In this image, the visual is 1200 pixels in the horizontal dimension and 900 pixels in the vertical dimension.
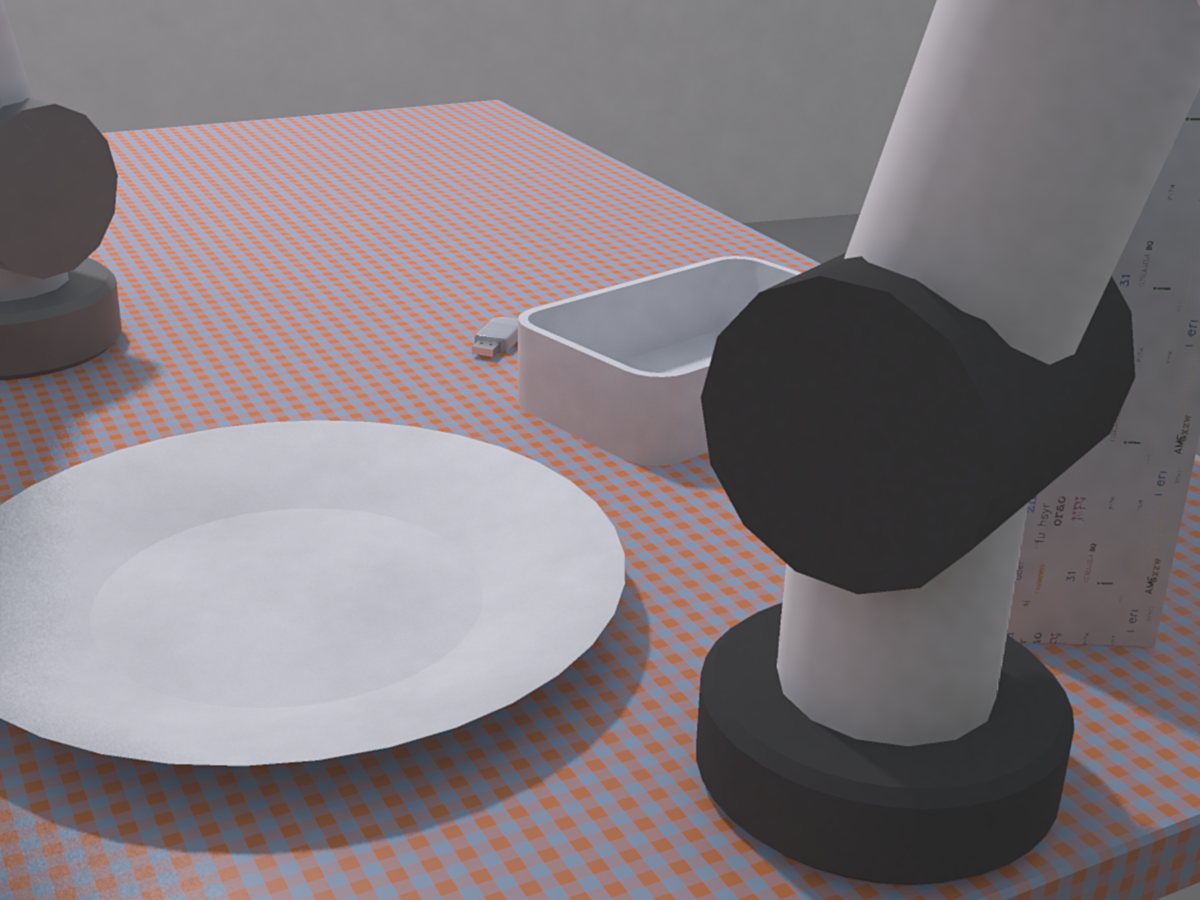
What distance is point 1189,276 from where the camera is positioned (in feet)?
1.67

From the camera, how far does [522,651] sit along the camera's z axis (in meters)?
0.53

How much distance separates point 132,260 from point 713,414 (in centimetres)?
61.6

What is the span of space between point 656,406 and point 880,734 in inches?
10.40

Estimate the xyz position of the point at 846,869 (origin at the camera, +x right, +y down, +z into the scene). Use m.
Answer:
(0.072, 0.122, 0.446)

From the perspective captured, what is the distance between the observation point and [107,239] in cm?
98.2

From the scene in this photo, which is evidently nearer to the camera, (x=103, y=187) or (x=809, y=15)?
(x=103, y=187)

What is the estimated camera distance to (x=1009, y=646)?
505 mm

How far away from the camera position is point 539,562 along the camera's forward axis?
0.59 metres

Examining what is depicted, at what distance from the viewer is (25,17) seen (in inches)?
102.10

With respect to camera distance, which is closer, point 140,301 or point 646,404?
point 646,404

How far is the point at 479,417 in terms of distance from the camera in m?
0.75

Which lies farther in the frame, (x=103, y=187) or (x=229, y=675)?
(x=103, y=187)

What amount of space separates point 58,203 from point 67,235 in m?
0.02

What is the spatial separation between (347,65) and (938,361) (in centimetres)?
258.2

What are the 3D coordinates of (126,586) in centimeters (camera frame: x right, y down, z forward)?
(-18.1, 5.2, 58.5)

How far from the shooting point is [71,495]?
62.3 cm
